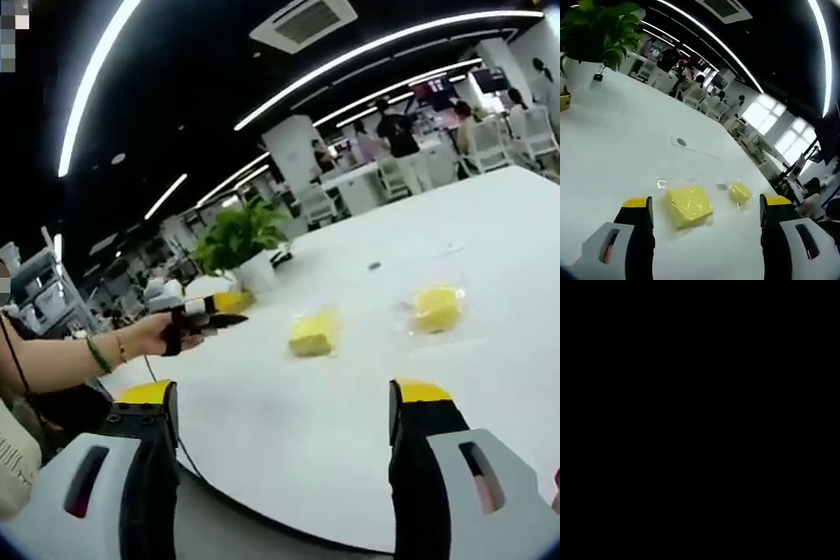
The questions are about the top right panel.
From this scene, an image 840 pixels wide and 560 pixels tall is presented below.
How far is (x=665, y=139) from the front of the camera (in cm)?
41.7

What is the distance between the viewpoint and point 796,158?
365.1cm

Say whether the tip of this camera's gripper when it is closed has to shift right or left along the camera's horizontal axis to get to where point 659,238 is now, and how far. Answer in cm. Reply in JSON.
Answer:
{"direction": "left", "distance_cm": 7.6}

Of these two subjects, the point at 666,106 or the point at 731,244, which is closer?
the point at 731,244

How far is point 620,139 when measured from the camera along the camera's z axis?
274 mm

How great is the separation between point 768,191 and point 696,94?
2.53 m

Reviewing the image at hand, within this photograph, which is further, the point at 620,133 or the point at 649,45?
the point at 649,45

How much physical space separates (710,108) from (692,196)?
10.042 feet

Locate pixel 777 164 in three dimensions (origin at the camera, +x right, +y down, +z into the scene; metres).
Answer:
(1.528, 0.497, 2.078)

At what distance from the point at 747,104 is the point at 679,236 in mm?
6339

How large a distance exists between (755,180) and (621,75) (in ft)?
3.60

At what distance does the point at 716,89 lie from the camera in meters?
3.67

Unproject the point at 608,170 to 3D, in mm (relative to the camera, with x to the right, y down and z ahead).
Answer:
(-181, 60, 190)

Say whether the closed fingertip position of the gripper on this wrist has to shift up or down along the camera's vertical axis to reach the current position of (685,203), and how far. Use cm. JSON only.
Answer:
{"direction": "down", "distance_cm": 6.8}

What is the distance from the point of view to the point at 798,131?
3809mm

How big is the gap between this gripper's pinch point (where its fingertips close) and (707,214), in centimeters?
13.8

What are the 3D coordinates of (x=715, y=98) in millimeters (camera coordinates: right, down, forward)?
(404, -1113, 3155)

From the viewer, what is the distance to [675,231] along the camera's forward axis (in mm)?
182

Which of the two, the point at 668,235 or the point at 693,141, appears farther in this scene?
the point at 693,141

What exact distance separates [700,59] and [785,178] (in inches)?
128.49

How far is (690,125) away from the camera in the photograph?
0.68 meters

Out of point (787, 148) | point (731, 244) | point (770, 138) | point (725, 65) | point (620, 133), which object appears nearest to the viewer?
point (731, 244)

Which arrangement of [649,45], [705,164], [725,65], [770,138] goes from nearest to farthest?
[705,164] < [649,45] < [770,138] < [725,65]

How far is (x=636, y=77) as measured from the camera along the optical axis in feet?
7.65

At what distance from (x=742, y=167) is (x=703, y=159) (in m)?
0.32

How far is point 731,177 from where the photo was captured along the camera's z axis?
496 millimetres

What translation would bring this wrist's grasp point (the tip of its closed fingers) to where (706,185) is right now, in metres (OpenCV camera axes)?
(0.015, 0.087, 0.235)
